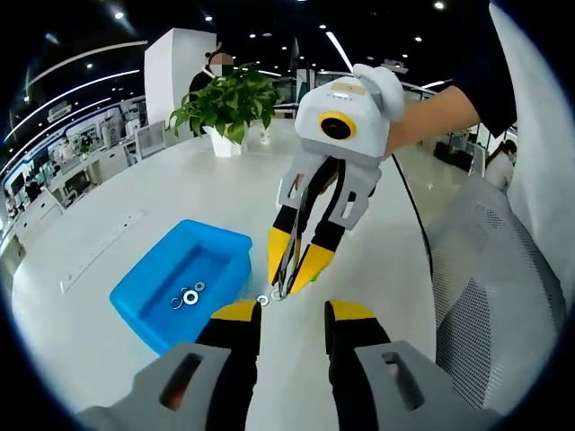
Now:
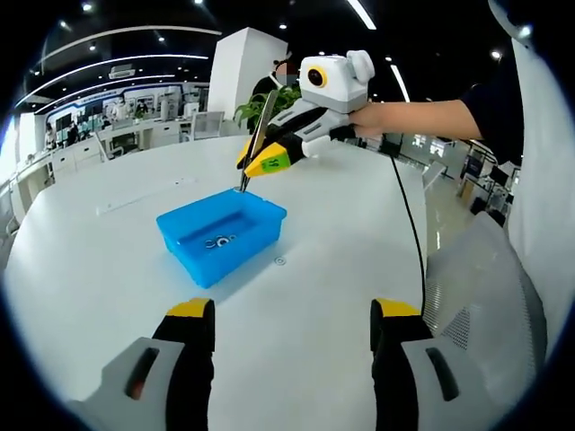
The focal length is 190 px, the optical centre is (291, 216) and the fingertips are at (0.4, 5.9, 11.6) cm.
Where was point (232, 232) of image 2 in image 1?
[198, 278]
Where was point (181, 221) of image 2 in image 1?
[136, 286]
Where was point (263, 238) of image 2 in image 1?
[234, 282]
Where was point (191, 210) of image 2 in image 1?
[144, 267]
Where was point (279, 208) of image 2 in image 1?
[242, 236]
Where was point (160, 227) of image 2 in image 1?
[116, 306]
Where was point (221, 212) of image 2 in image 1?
[178, 254]
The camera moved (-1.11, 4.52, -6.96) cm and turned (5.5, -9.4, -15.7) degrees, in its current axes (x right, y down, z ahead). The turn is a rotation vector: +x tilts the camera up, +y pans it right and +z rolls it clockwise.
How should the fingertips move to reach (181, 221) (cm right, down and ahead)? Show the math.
Same point in image 1: (136, 286)
Lens distortion: too large to triangulate
Estimated depth ≈ 25.7 cm
Right of the camera ≈ -16.9 cm
Down from the camera ≈ 0.8 cm
From the fingertips = (right, down, depth) − fingertips = (-16.9, 0.8, 25.7) − (0.4, 5.9, 11.6) = (-17.3, -5.1, 14.1) cm
Between the fingers? no
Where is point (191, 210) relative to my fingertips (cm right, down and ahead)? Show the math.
Same point in image 1: (144, 267)
Lens distortion: too large to triangulate
Estimated depth ≈ 26.9 cm
Right of the camera ≈ -15.6 cm
Down from the camera ≈ -0.9 cm
From the fingertips = (right, down, depth) − fingertips = (-15.6, -0.9, 26.9) − (0.4, 5.9, 11.6) = (-16.0, -6.8, 15.3) cm
Between the fingers? no
